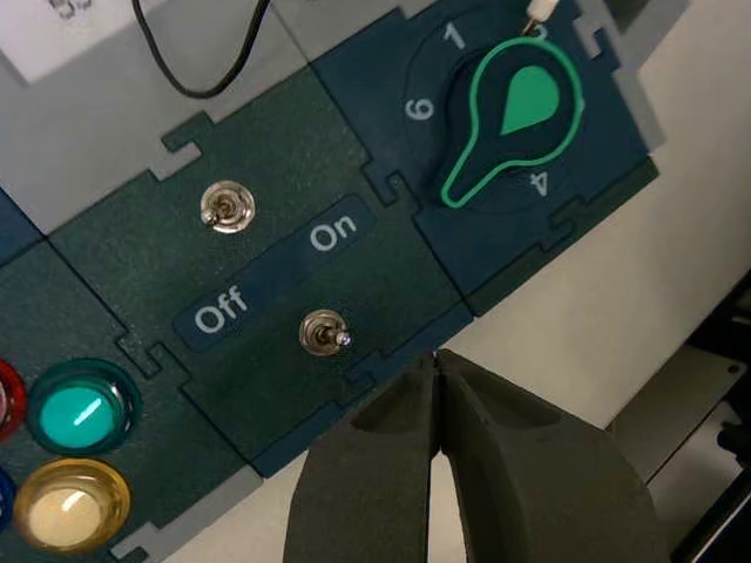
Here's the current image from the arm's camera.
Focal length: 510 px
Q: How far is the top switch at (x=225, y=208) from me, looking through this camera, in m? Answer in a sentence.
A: The camera sees the top switch at (x=225, y=208) at a depth of 0.185 metres.
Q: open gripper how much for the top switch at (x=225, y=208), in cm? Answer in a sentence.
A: The top switch at (x=225, y=208) has a width of 1.9 centimetres.
